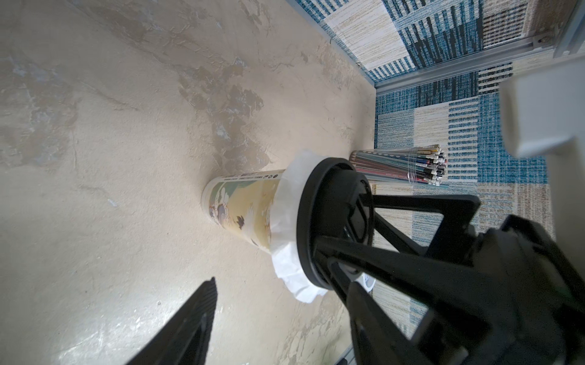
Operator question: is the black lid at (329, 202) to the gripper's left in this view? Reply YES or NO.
NO
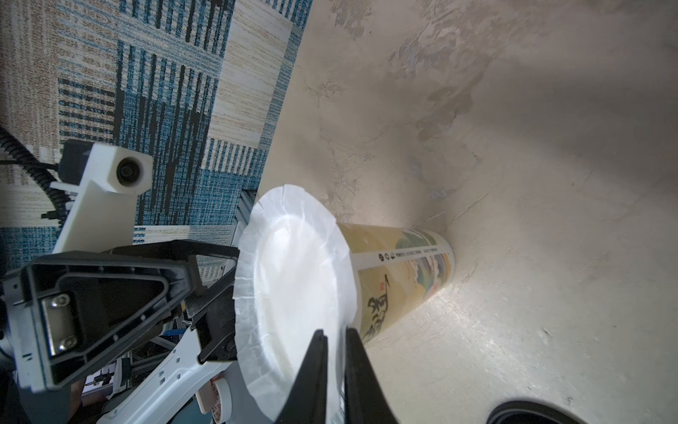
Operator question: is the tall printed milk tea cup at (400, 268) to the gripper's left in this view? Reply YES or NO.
NO
